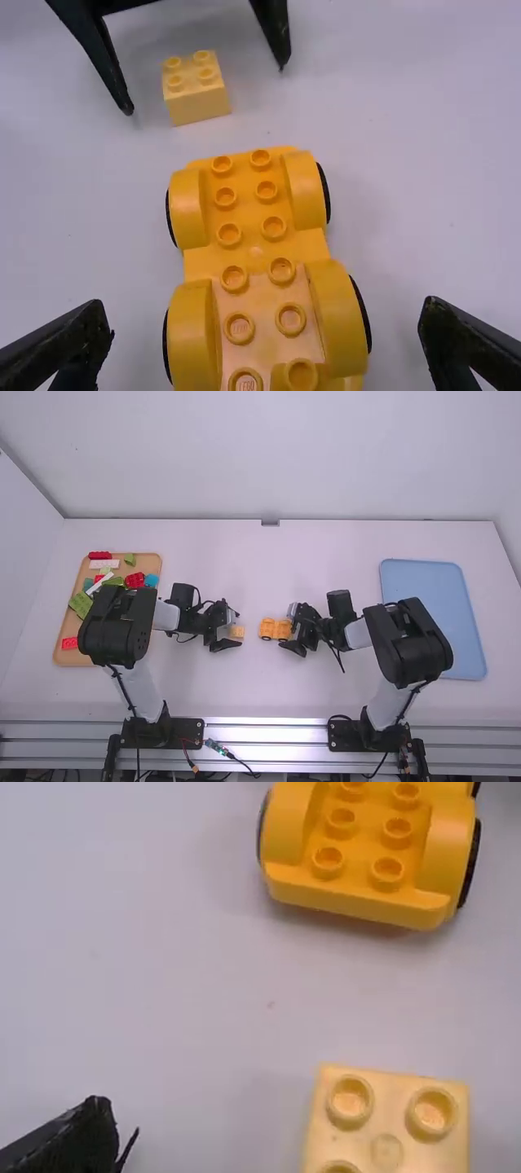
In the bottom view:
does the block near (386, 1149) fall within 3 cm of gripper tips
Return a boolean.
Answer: True
